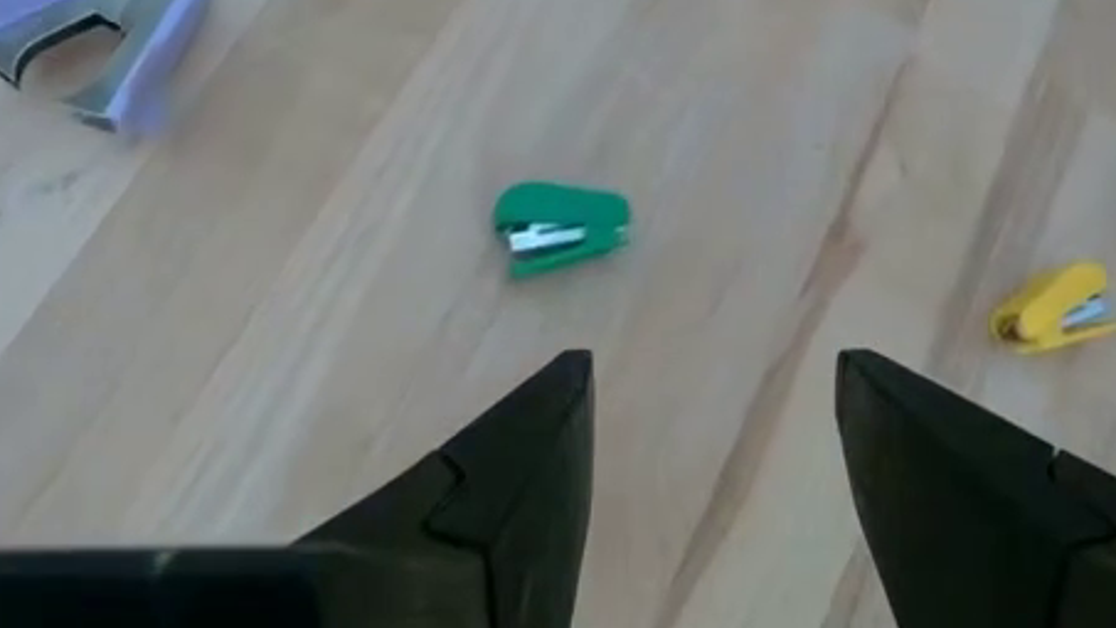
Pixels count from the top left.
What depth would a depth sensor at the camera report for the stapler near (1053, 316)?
25.6 centimeters
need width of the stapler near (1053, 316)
2.5 centimeters
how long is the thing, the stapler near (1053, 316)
3.8 centimeters
